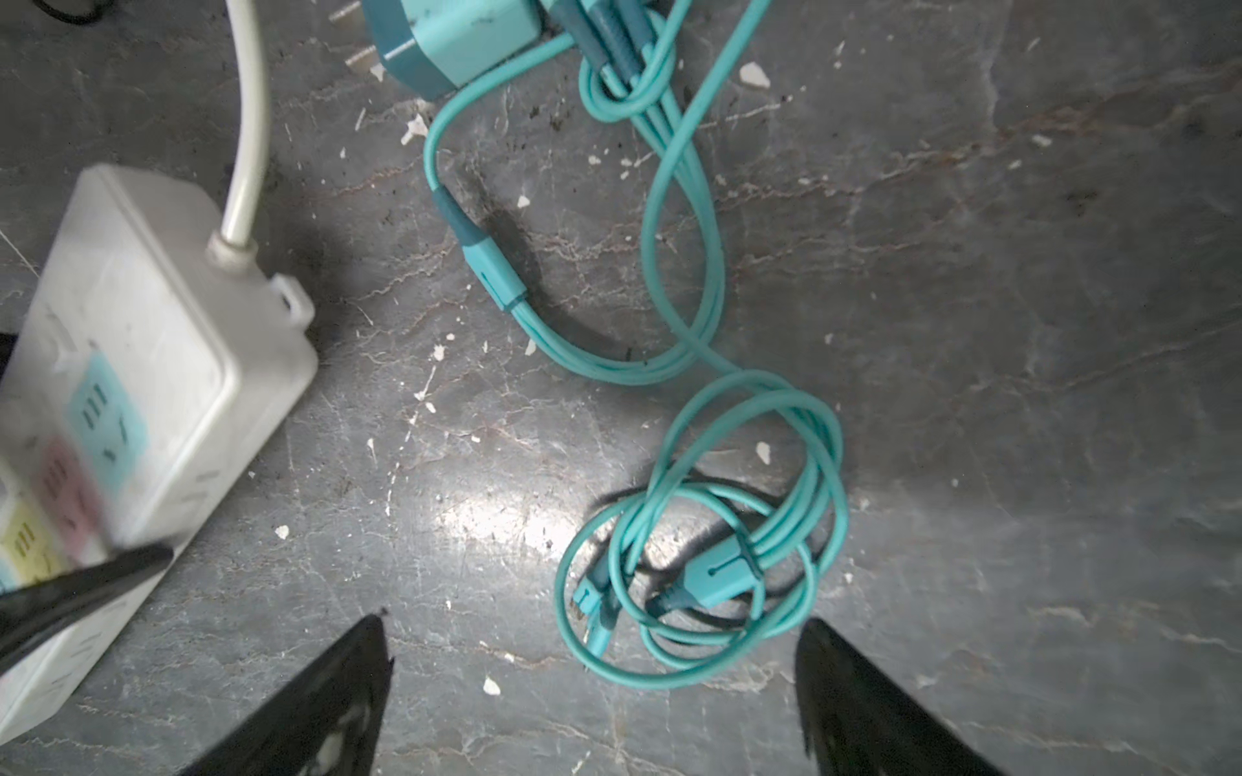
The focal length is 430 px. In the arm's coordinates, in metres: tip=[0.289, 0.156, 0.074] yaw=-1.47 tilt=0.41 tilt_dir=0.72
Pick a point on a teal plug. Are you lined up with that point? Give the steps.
Teal plug: pixel (470, 33)
Where the gripper would land: (625, 538)
Offset right in the image: about -0.041 m
Offset up in the image: about 0.136 m
Image right, in the arm's axes = (cos(yaw), sin(yaw)) = (cos(-1.47), sin(-1.47)) = (0.101, -0.995)
Image up, in the arm's axes = (-sin(yaw), cos(yaw)) = (0.995, 0.101)
Move = offset right * image right + offset up * image up = -0.041 * (0.101, -0.995) + 0.136 * (0.995, 0.101) = (0.131, 0.055) m
New position = tip + move = (0.289, 0.156) + (0.131, 0.055) = (0.420, 0.211) m
Length of the move = sqrt(0.131^2 + 0.055^2) = 0.142 m
Lined up (within 0.02 m)? 0.142 >= 0.02, so no
